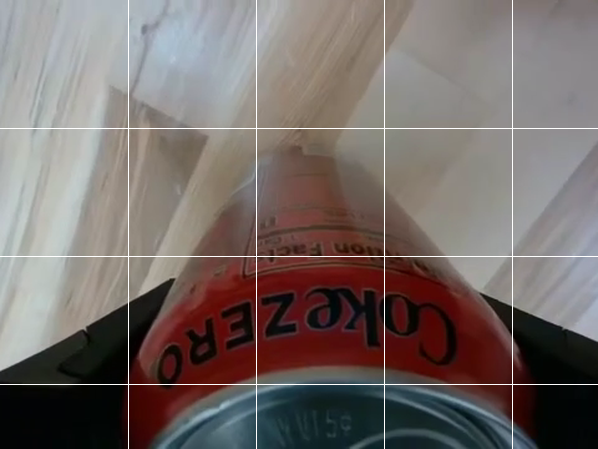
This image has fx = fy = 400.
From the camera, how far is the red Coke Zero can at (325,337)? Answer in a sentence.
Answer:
The camera's distance to the red Coke Zero can at (325,337) comes out to 54 mm.
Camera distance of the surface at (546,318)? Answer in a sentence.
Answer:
The distance from the camera to the surface at (546,318) is 182 mm.
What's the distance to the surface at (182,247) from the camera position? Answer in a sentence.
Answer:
From the lens, the surface at (182,247) is about 164 mm away.
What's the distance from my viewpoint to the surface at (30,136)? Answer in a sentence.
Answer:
From the viewpoint of this photo, the surface at (30,136) is 147 mm away.
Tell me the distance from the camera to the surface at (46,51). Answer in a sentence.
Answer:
The distance from the camera to the surface at (46,51) is 138 mm.
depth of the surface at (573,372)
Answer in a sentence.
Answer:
The photo places the surface at (573,372) at a depth of 63 mm.
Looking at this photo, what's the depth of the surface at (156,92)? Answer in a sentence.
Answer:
In this image, the depth of the surface at (156,92) is roughly 144 mm.
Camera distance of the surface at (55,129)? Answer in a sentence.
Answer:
The camera's distance to the surface at (55,129) comes out to 146 mm.
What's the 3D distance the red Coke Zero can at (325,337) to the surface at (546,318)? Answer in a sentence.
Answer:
The red Coke Zero can at (325,337) and the surface at (546,318) are 167 mm apart.
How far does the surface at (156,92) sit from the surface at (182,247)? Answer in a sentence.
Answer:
In the real scene, the surface at (182,247) and the surface at (156,92) are separated by 61 mm, point to point.
